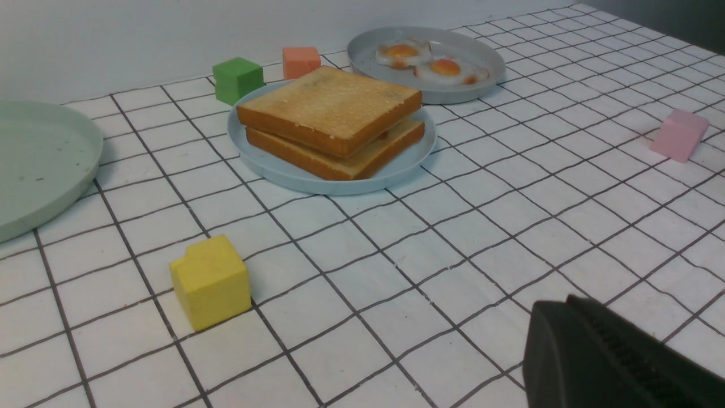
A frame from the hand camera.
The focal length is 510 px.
(1) Distance of pixel (369,390) relative to the small orange trace at (386,135) (mm)? Use a full sentence.
Solution: The segment joining the small orange trace at (386,135) and pixel (369,390) has a length of 248mm.
(2) hey which is further back, pixel (157,232) or the small orange trace at (386,135)
Use a full sentence.
Solution: In this photo, of pixel (157,232) and the small orange trace at (386,135), the more distant one is the small orange trace at (386,135).
(3) Is the distance from the camera to pixel (7,204) greater than the distance to pixel (365,100)? Write 1 for yes and 0 for no.
Solution: 0
(4) Which is further into the scene, pixel (616,238) or pixel (498,114)? Use a full sentence.
Solution: Of pixel (616,238) and pixel (498,114), the more remote from the camera is pixel (498,114).
(5) Please give distance of pixel (498,114) from pixel (157,232). Answer in mm. Tell me briefly.
Solution: The straight-line distance between pixel (498,114) and pixel (157,232) is 394mm.
